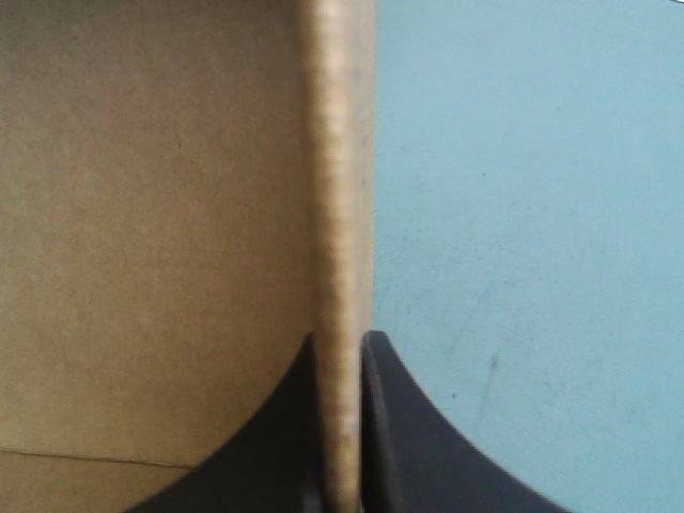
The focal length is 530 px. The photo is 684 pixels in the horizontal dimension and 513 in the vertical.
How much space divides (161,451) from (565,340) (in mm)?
305

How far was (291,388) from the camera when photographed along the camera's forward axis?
0.09 meters

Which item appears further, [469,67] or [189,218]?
[469,67]

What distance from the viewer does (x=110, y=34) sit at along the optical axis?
0.15m

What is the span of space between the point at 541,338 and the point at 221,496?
0.37 metres

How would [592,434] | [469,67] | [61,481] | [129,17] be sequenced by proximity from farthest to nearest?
1. [469,67]
2. [592,434]
3. [61,481]
4. [129,17]

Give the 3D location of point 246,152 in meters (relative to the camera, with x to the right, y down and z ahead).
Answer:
(-0.027, -0.023, 0.154)

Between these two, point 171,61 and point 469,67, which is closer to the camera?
point 171,61

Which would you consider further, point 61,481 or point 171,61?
point 61,481

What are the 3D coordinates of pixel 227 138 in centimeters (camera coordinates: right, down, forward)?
(-3.3, -2.7, 15.3)

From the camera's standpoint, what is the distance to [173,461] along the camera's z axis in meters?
0.18

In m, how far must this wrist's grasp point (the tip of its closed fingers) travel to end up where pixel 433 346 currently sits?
0.27

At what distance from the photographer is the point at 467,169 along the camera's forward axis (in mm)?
425

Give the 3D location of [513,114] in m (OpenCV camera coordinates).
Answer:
(0.143, -0.097, 0.439)

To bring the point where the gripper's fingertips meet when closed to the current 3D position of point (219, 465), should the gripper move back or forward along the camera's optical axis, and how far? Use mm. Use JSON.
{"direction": "back", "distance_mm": 53}

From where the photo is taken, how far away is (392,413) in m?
0.09

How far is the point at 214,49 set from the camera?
14.8 centimetres

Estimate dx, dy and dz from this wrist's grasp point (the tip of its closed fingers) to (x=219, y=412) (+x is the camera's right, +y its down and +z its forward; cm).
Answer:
(-4.1, 2.8, 5.3)

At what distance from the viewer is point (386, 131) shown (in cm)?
43.3

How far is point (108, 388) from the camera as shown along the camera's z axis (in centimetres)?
17.4

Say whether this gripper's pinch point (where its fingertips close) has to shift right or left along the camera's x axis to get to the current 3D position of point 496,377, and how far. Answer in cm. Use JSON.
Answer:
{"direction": "right", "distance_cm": 11.0}

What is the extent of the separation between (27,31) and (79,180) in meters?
0.04

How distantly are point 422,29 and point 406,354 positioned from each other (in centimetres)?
27.8

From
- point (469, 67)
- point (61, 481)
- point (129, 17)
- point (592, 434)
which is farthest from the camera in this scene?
point (469, 67)

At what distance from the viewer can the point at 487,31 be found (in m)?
0.46

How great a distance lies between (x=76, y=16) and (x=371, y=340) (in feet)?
0.40
